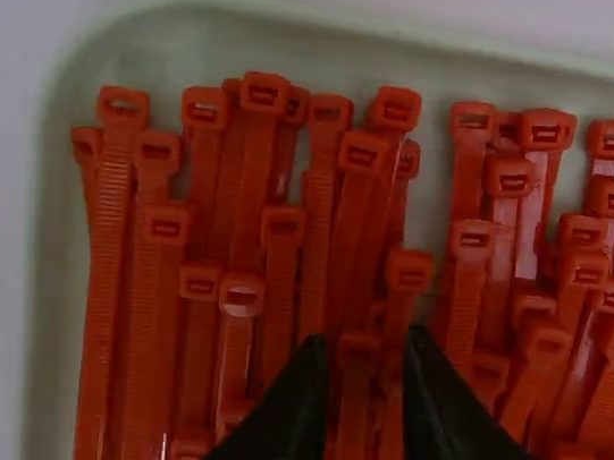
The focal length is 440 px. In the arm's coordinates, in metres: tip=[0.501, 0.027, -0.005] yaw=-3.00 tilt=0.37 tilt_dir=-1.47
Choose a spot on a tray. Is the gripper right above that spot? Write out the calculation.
Tray: pixel (161, 47)
Where the gripper would land: (365, 342)
Gap right in the image: about -0.044 m
Gap up in the image: about 0.066 m
Image right, in the arm's axes = (cos(yaw), sin(yaw)) = (cos(-3.00), sin(-3.00)) = (-0.990, -0.141)
Image up, in the arm's axes = (-sin(yaw), cos(yaw)) = (0.141, -0.990)
Move = gap right * image right + gap up * image up = -0.044 * (-0.990, -0.141) + 0.066 * (0.141, -0.990) = (0.053, -0.059) m
New position = tip + move = (0.501, 0.027) + (0.053, -0.059) = (0.554, -0.032) m
Length of the move = sqrt(0.053^2 + (-0.059)^2) = 0.079 m
Lined up (within 0.02 m)? 0.079 >= 0.02, so no
